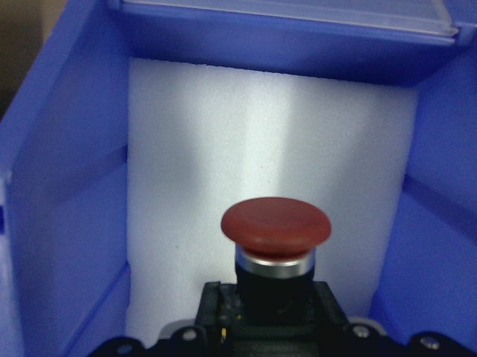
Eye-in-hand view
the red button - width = 0.040 m
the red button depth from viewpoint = 0.121 m
